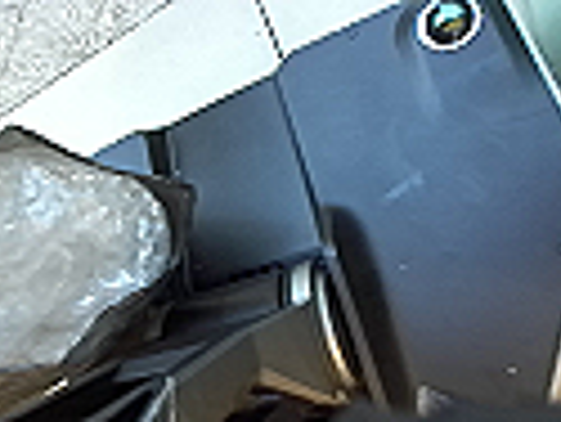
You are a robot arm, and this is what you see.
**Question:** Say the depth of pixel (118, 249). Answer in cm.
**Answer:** approximately 32.9 centimetres

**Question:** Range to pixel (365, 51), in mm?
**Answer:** approximately 437 millimetres

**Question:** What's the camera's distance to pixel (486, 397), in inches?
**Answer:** approximately 14.0 inches

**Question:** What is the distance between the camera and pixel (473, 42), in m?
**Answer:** approximately 0.404 metres

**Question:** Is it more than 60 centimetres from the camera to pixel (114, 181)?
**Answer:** no

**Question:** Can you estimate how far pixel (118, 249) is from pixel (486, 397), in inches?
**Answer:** approximately 13.1 inches

